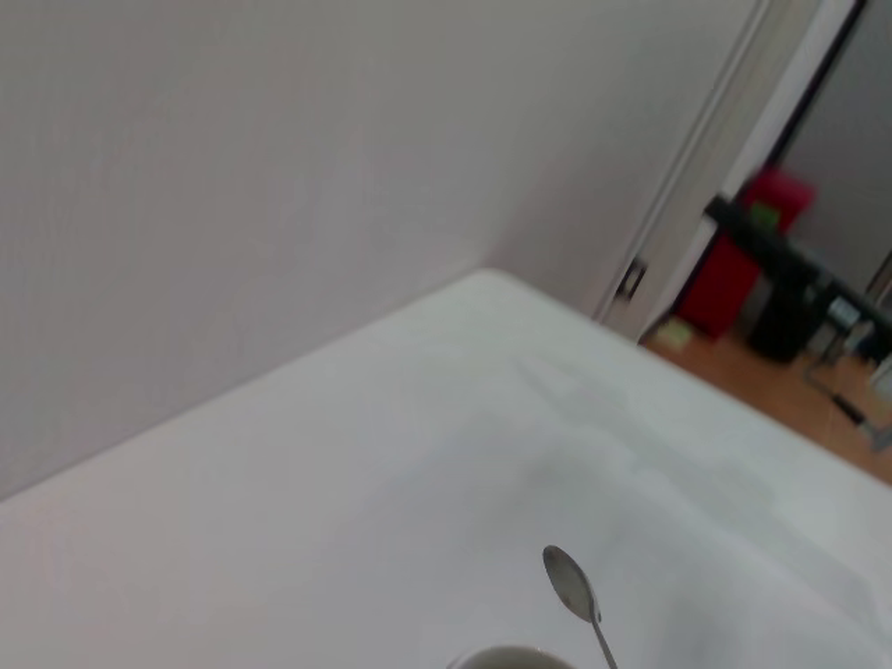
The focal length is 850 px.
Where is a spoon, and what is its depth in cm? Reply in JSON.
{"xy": [572, 584], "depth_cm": 52.1}
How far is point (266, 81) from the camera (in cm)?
41.9
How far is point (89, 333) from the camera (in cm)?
41.5
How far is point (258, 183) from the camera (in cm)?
46.4
